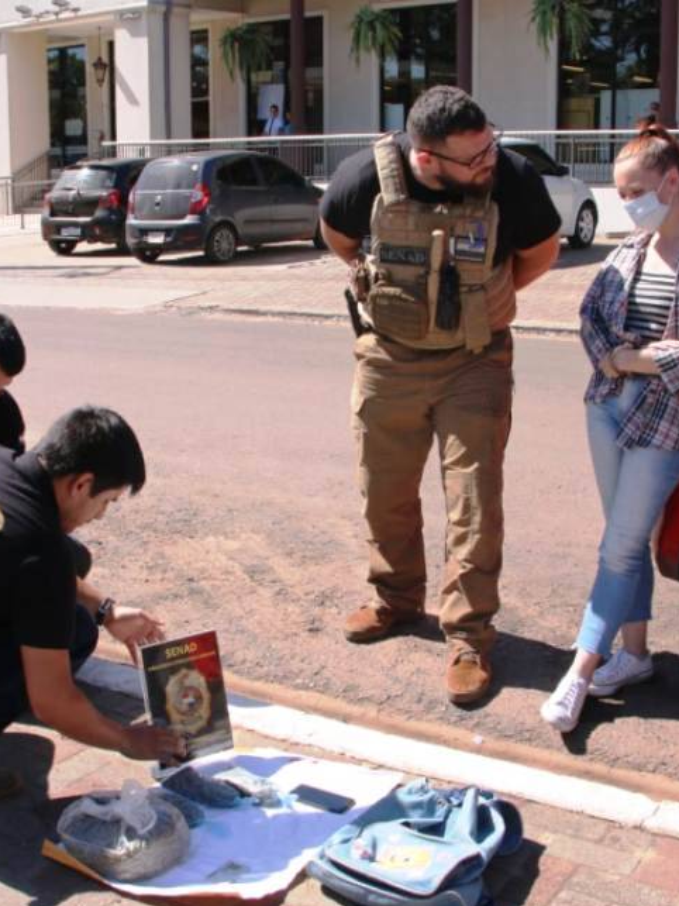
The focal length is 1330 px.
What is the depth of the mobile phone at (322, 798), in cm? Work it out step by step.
Edges: (290, 790), (352, 808)
Physical size across the view ≈ 17.2 cm
Apparent size = √((352 − 290)² + (808 − 790)²) = 65 px
Distance = focal length × physical size ÷ apparent size = 1330 × 17.2 ÷ 65 = 351.9 cm
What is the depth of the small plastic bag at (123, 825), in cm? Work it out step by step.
Edges: (54, 833), (191, 834)
Physical size across the view ≈ 34.0 cm
Apparent size = √((191 − 54)² + (834 − 833)²) = 137 px
Distance = focal length × physical size ÷ apparent size = 1330 × 34.0 ÷ 137 = 330.1 cm
